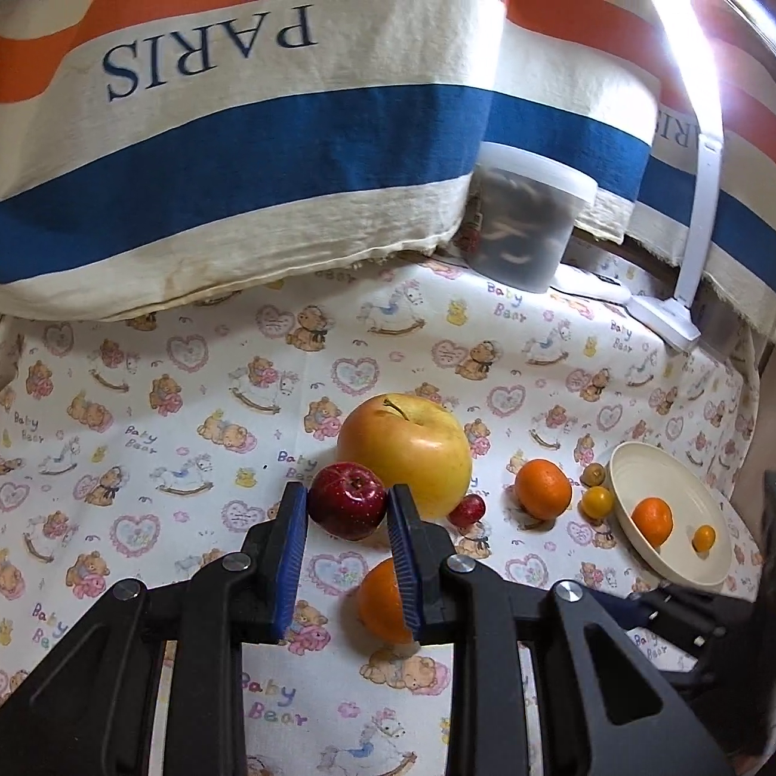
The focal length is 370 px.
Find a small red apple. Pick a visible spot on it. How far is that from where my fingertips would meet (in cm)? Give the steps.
Where the fingertips would meet: at (342, 494), depth ≈ 13.1 cm
Small red apple: at (346, 496), depth ≈ 11.5 cm
Ahead = object depth − fingertip depth = 11.5 − 13.1 = -1.6 cm
Right of the fingertips ≈ 0.1 cm
Down from the fingertips ≈ -0.3 cm
Distance = √(ahead² + right² + down²) = √((-1.6)² + 0.1² + (-0.3)²) = 1.6 cm
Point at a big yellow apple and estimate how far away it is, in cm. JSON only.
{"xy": [409, 440], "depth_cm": 20.5}
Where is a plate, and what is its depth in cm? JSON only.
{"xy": [641, 473], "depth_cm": 30.1}
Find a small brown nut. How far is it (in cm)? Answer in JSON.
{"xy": [595, 475], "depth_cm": 28.1}
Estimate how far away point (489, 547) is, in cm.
23.1
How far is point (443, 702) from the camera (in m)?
0.140
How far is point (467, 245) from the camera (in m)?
0.277
